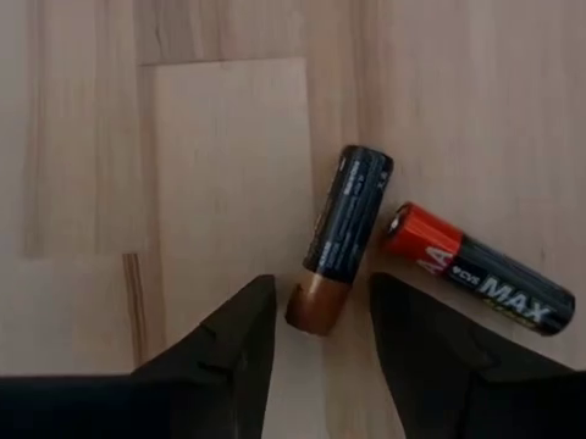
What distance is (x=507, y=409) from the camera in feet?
0.169

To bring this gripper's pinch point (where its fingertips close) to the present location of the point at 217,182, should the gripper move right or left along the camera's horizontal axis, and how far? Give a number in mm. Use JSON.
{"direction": "left", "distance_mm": 30}

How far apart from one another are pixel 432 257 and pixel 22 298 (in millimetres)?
112

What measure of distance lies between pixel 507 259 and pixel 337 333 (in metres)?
0.048

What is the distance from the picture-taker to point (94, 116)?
10.8cm

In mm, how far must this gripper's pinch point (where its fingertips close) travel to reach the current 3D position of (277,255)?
17

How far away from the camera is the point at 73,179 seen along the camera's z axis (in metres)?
0.109

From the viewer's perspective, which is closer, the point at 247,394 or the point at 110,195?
the point at 247,394

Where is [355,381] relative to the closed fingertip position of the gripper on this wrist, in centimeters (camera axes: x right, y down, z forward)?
(0.8, 2.5, 0.1)

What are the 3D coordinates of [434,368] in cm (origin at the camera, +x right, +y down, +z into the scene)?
(2.5, 2.7, 7.0)

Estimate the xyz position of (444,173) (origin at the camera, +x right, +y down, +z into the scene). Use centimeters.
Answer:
(4.2, -1.3, 10.9)

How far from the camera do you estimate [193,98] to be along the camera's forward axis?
10.8 cm

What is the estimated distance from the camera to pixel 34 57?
4.24 inches

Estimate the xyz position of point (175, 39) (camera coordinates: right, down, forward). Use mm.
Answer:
(-32, -49, 108)

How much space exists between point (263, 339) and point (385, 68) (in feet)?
0.255

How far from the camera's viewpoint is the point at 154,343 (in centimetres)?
11.0

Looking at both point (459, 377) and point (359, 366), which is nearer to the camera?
point (459, 377)

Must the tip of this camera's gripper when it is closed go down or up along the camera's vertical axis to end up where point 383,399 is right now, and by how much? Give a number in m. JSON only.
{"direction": "down", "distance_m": 0.031}

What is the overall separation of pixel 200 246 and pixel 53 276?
0.043 m

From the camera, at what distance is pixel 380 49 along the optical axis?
0.108 m

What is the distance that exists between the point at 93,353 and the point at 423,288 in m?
0.094

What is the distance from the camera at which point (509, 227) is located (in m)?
0.109

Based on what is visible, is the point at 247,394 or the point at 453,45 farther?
the point at 453,45

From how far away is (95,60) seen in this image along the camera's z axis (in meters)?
0.108

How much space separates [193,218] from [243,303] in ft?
0.116
